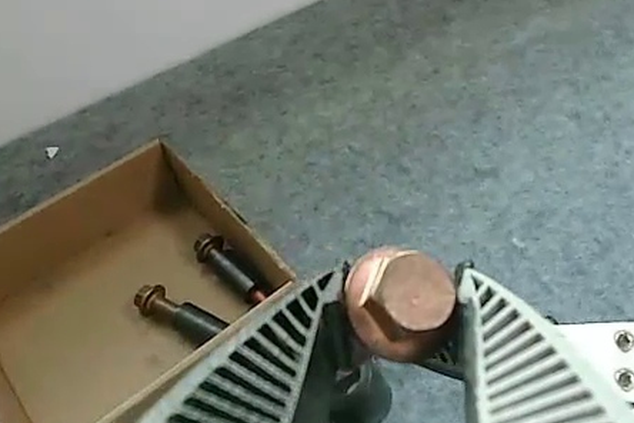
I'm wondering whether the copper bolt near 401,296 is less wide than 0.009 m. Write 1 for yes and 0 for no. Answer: 0
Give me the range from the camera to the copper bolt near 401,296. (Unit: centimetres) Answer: 11.5 cm
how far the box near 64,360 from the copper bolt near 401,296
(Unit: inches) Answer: 13.0 in
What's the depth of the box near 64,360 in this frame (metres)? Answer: 0.374 m
